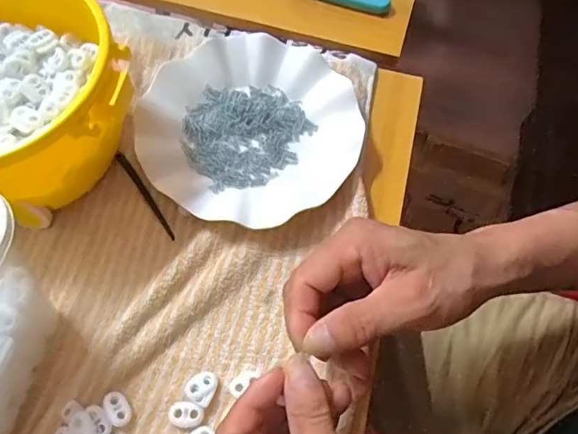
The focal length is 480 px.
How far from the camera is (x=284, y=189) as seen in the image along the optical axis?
388 mm

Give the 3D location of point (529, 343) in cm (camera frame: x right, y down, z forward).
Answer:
(19.7, 10.4, 40.8)

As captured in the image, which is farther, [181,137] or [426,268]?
[181,137]

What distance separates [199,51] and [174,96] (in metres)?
0.05

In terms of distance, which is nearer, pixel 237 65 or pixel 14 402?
pixel 14 402

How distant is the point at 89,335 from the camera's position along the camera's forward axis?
1.106 feet

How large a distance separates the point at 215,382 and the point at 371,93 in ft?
0.93

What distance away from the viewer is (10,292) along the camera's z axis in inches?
10.51

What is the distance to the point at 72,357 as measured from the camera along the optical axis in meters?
0.33

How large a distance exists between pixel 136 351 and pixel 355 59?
1.060 ft

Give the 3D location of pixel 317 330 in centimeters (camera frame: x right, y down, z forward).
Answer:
(1.5, 6.3, 26.9)

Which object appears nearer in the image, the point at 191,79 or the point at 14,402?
the point at 14,402

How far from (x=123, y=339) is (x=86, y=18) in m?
0.23

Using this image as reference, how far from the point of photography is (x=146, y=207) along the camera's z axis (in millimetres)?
378

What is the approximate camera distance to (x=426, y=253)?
0.27m

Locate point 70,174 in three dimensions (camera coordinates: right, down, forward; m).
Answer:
(-0.154, -0.030, 0.334)

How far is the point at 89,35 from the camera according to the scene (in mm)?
363

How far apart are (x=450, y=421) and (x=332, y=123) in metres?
0.27

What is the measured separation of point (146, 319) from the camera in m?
0.34

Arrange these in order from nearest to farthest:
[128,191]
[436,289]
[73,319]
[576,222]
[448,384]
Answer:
[436,289] < [576,222] < [73,319] < [128,191] < [448,384]

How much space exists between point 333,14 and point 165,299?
0.33m

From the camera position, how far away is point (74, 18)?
354mm

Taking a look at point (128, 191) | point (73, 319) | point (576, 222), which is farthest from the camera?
point (128, 191)
